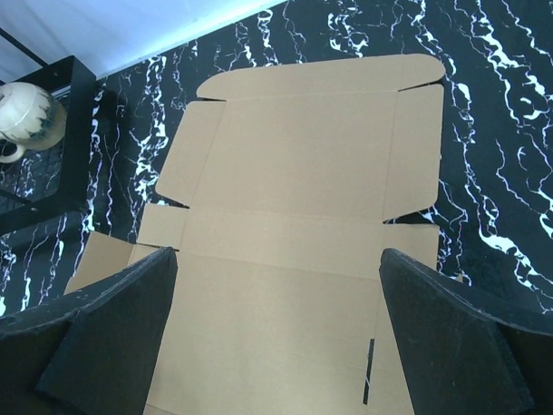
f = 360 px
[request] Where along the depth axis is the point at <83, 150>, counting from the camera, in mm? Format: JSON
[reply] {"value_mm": 597}
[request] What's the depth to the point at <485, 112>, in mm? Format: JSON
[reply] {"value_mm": 398}
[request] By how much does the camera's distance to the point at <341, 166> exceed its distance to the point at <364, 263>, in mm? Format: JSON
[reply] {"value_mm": 57}
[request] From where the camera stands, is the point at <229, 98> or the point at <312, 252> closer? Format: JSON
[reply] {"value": "point at <312, 252>"}
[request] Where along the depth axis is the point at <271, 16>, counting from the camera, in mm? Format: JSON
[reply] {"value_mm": 587}
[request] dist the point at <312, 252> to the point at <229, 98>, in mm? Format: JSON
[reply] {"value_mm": 283}
